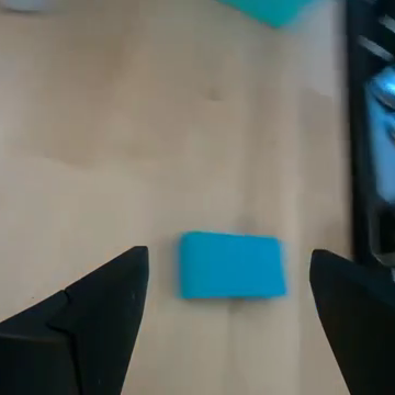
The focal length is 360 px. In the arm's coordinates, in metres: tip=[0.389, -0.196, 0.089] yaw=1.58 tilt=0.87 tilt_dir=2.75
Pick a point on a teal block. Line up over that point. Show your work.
Teal block: pixel (232, 265)
Spot straight below the gripper: (141, 304)
Offset right in the image ≈ 0.047 m
Offset up in the image ≈ 0.023 m
Image right, in the arm's axes = (cos(yaw), sin(yaw)) = (cos(1.58), sin(1.58)) = (-0.009, 1.000)
Image up, in the arm's axes = (-sin(yaw), cos(yaw)) = (-1.000, -0.009)
Move = offset right · image right + offset up · image up = 0.047 · (-0.009, 1.000) + 0.023 · (-1.000, -0.009) = (-0.023, 0.047) m
Target = tip + move = (0.389, -0.196) + (-0.023, 0.047) = (0.366, -0.149) m
Distance to move = √((-0.023)² + 0.047²) = 0.052 m
Lined up before the move (within 0.02 m)? 0.052 ≥ 0.02, so no
